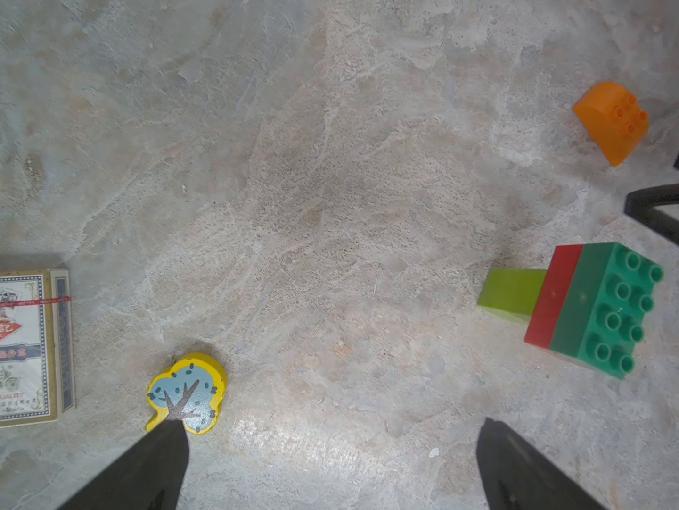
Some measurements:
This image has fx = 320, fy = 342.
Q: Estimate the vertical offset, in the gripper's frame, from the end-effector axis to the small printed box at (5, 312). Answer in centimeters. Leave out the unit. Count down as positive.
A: 2.5
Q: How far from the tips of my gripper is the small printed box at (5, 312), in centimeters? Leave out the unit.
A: 21.5
